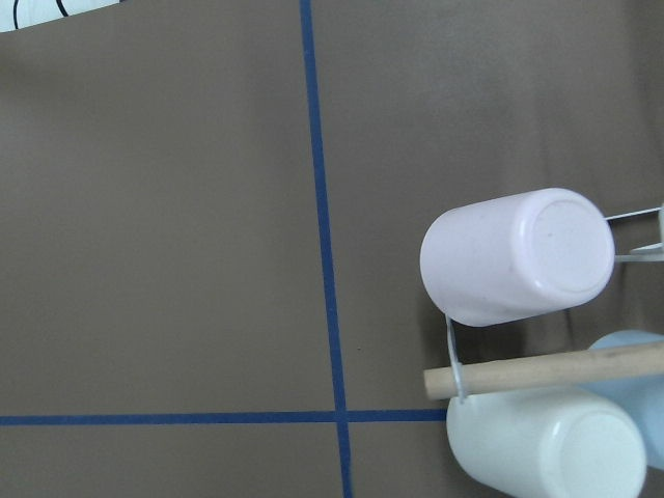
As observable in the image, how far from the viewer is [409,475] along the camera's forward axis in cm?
39.5

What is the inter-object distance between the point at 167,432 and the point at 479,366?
0.342 meters

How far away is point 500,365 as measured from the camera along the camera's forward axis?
21.5 centimetres

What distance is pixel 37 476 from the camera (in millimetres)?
485

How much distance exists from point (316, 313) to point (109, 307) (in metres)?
0.208

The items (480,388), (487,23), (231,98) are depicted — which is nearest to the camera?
(480,388)

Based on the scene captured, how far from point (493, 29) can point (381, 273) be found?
214 millimetres

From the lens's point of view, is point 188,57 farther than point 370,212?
Yes

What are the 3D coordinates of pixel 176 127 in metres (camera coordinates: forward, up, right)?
(0.446, 0.112, -0.145)

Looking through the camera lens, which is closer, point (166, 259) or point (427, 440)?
point (427, 440)

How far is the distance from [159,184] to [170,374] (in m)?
0.178

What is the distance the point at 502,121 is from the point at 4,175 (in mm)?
488

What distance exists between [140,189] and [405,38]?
27.6 centimetres

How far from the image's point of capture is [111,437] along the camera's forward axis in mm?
464

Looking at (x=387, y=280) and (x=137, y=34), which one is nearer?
(x=387, y=280)

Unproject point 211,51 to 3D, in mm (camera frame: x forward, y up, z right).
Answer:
(438, 179, -112)

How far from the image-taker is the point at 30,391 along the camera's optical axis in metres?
0.487

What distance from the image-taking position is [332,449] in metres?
0.411

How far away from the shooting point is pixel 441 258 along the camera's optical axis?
268 mm

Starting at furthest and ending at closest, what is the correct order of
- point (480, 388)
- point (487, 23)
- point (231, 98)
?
1. point (231, 98)
2. point (487, 23)
3. point (480, 388)

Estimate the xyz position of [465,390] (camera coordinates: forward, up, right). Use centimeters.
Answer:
(21.5, -6.4, 5.9)

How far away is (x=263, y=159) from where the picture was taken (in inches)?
16.76

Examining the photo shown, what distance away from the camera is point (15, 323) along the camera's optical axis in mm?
491
